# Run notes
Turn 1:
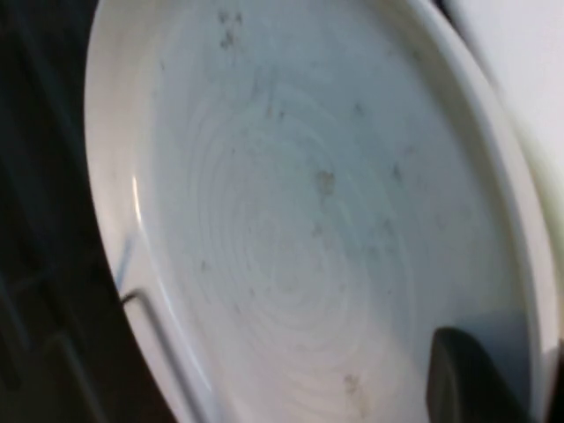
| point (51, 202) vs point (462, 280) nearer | Point (462, 280). |
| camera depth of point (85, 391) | 26.8 cm. |
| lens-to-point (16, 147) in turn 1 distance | 28.7 cm. |
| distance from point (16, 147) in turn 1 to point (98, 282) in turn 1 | 8.4 cm. |
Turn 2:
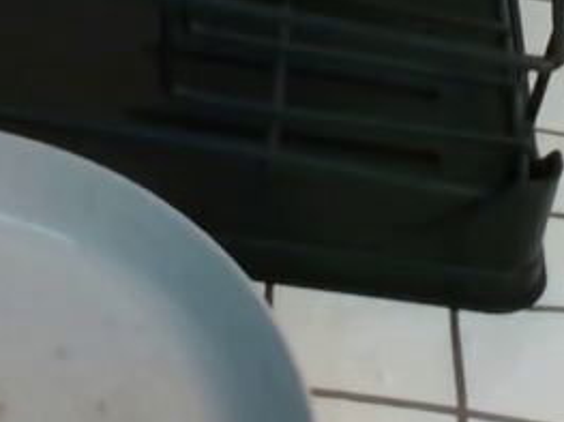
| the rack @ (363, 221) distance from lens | 29.9 cm. |
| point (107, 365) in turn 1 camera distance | 27.5 cm. |
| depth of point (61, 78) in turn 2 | 33.8 cm. |
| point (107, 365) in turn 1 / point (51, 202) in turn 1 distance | 9.2 cm. |
